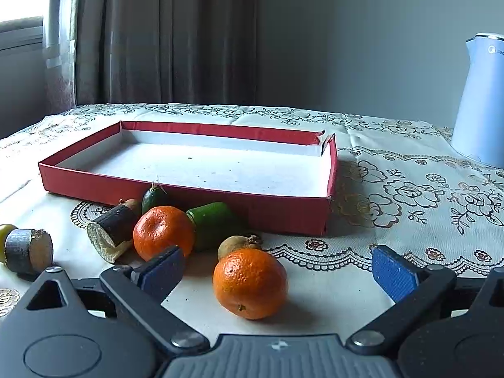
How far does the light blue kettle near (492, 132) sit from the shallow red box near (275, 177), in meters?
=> Close to 0.380 m.
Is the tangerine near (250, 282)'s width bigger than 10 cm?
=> No
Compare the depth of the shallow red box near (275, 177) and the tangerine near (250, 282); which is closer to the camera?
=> the tangerine
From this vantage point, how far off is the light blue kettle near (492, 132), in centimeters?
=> About 42.6 cm from the camera.
